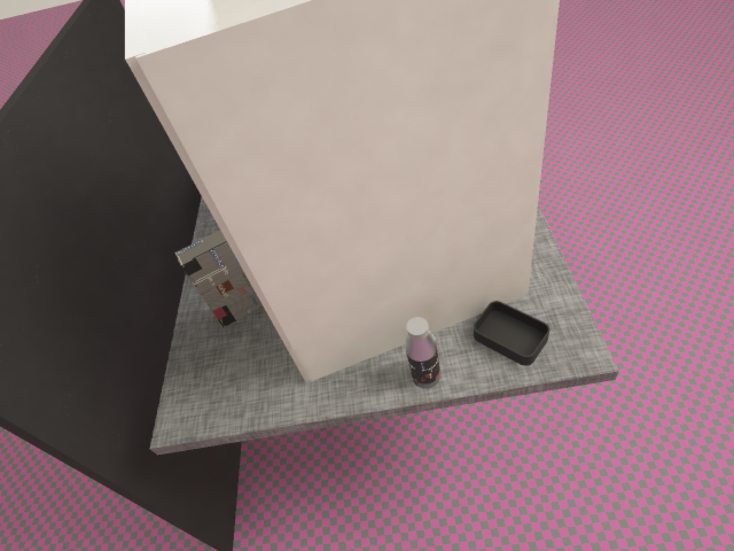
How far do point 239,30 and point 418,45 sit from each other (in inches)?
6.62

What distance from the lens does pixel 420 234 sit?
66.0cm

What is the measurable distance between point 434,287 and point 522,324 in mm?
176

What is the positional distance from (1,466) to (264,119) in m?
1.660

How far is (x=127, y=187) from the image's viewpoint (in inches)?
42.67

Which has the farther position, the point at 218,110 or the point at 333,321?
the point at 333,321

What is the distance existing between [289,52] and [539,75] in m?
0.280

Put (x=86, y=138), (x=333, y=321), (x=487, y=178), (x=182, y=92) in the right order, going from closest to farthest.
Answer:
(x=182, y=92) → (x=487, y=178) → (x=333, y=321) → (x=86, y=138)

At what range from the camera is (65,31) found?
96.9 cm

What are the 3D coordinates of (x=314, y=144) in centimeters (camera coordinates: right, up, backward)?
(-5.4, 13.6, -51.5)

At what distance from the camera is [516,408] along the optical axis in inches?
54.05

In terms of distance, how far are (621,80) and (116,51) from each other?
210.3cm

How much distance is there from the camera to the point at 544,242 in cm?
91.8

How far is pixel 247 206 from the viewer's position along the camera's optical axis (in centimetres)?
54.1

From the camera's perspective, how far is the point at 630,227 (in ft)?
5.613

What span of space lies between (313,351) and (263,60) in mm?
445

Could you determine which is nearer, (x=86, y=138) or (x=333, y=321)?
(x=333, y=321)

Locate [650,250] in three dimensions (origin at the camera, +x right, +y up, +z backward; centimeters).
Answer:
(93.2, 8.1, -163.3)

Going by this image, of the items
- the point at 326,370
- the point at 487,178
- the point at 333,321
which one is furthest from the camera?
the point at 326,370

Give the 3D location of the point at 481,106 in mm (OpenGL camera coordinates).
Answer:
(126, 187, -550)

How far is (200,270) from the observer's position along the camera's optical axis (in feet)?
2.679

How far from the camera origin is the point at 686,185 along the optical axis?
179.1 centimetres

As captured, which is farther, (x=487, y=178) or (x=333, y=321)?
(x=333, y=321)
